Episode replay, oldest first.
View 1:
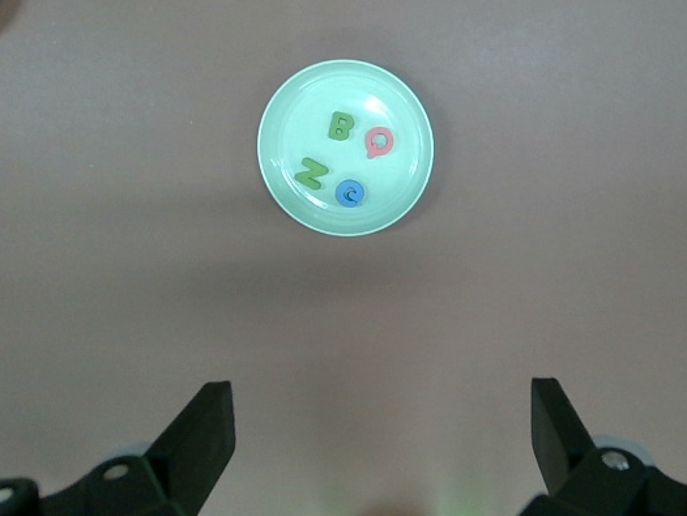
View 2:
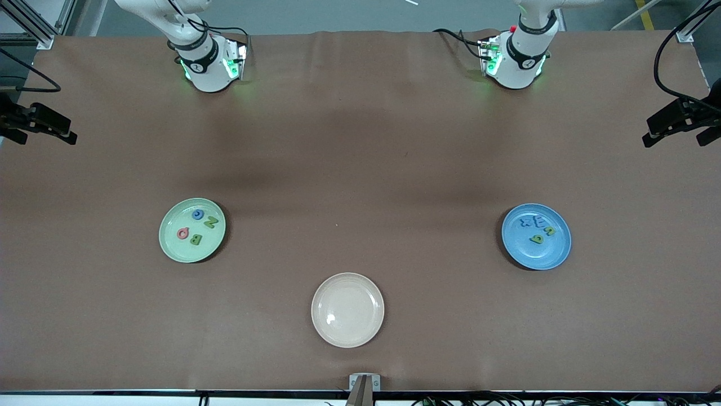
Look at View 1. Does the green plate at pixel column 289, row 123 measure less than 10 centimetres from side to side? nope
